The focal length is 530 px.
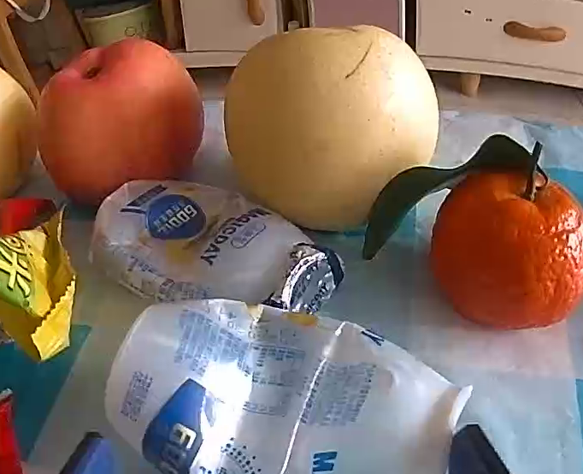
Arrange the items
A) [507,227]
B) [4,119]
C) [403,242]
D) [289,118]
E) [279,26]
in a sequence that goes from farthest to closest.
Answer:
[279,26], [4,119], [403,242], [289,118], [507,227]

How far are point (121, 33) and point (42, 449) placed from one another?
4.492ft

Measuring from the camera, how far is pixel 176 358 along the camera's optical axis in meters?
0.125

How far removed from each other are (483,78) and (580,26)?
320 millimetres

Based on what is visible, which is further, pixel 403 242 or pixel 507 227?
pixel 403 242

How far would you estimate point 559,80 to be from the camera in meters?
1.102

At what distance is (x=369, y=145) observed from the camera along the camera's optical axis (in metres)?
0.167

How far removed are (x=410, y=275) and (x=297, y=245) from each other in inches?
1.79

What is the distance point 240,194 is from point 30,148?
0.399 feet

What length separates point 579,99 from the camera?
46.76 inches

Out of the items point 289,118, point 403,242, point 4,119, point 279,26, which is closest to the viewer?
point 289,118

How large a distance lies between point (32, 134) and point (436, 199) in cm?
19.8

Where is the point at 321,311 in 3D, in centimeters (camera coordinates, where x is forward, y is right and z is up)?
(17.5, 1.0, -2.5)

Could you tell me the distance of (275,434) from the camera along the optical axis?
11.8 centimetres

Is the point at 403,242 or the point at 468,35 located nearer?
the point at 403,242

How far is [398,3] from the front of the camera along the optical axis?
105.2cm

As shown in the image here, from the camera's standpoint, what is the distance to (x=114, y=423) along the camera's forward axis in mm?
125

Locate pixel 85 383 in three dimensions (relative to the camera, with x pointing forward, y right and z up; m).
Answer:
(0.161, -0.070, -0.048)

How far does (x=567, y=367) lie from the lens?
0.148 metres

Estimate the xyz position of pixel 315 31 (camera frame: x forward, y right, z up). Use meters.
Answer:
(0.169, 0.008, 0.070)

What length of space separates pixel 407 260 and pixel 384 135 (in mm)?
49

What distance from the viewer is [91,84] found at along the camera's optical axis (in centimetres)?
19.7

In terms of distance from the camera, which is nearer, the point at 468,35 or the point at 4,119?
the point at 4,119
